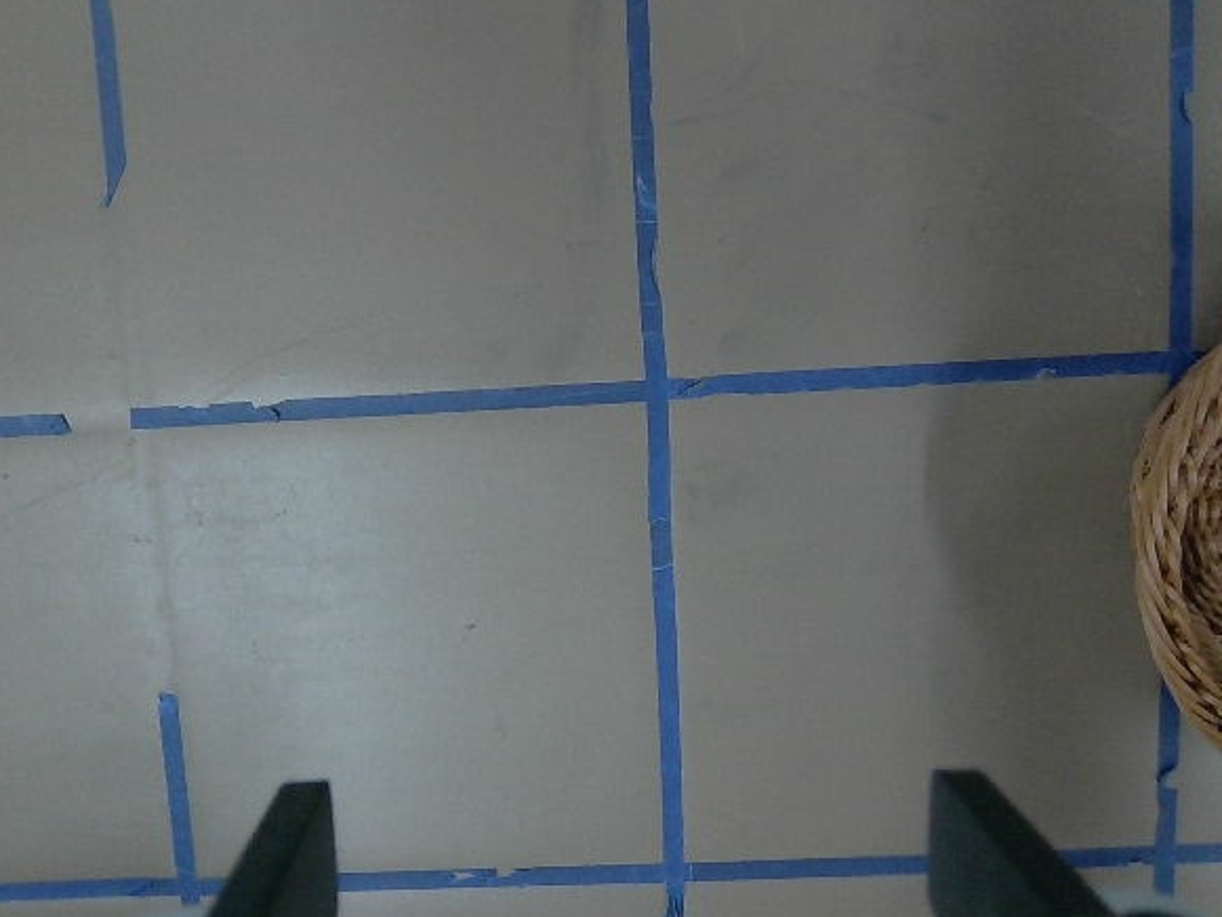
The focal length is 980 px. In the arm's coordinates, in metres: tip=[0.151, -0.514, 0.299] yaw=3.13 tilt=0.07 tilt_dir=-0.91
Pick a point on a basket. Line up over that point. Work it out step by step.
Basket: at (1176, 472)
Spot straight below the gripper: (608, 531)
Offset right in the image ≈ 0.218 m
Offset up in the image ≈ 0.030 m
Image right, in the arm's axes = (cos(yaw), sin(yaw)) = (cos(3.13), sin(3.13)) = (-1.000, 0.012)
Image up, in the arm's axes = (-sin(yaw), cos(yaw)) = (-0.012, -1.000)
Move = offset right * image right + offset up * image up = 0.218 * (-1.000, 0.012) + 0.030 * (-0.012, -1.000) = (-0.218, -0.027) m
Goal = tip + move = (0.151, -0.514) + (-0.218, -0.027) = (-0.067, -0.541) m
Distance to move = sqrt((-0.218)^2 + (-0.027)^2) = 0.220 m
Lined up to begin with (within 0.02 m)? 0.220 >= 0.02, so no
